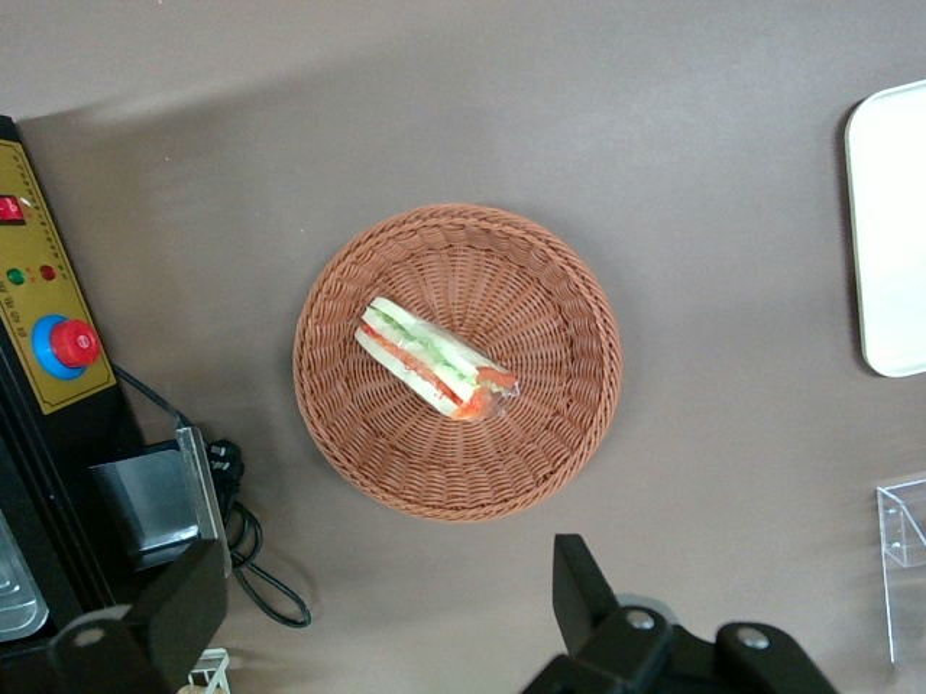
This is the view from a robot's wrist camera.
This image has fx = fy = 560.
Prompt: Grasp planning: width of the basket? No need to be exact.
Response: 29 cm.

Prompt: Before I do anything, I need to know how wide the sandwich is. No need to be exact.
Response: 6 cm.

